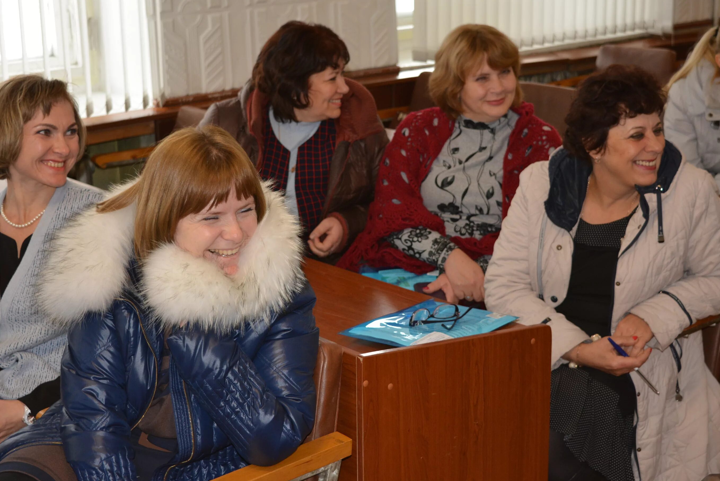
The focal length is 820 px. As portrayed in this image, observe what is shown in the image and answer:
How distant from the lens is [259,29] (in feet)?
12.6

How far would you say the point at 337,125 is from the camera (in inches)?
110

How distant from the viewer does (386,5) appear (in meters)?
4.28

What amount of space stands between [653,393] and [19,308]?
1585 millimetres

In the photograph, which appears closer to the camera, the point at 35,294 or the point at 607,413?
the point at 35,294

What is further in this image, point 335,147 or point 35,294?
point 335,147

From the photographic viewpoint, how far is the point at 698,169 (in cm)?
211

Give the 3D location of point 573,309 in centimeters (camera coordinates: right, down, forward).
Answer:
(57, 18, 217)

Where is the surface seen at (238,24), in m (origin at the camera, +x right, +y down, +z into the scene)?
(-0.56, -1.00, 3.77)

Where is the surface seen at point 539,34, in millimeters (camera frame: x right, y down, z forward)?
(1137, -1310, 5164)

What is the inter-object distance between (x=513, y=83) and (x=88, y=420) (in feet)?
5.74

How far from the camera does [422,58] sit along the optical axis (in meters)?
4.65

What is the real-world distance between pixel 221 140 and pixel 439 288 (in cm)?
111

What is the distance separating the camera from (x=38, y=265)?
6.59ft

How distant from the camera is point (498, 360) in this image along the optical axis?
1.77 meters

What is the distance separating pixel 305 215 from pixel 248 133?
337 millimetres

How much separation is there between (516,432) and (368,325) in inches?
16.5

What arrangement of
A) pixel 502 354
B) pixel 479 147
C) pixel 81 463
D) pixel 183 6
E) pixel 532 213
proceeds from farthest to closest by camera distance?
pixel 183 6 → pixel 479 147 → pixel 532 213 → pixel 502 354 → pixel 81 463

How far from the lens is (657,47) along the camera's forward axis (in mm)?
5598

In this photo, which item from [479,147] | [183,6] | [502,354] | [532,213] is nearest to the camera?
[502,354]

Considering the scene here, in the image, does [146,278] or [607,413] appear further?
[607,413]

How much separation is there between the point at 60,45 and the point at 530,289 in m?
2.28

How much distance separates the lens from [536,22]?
512 centimetres
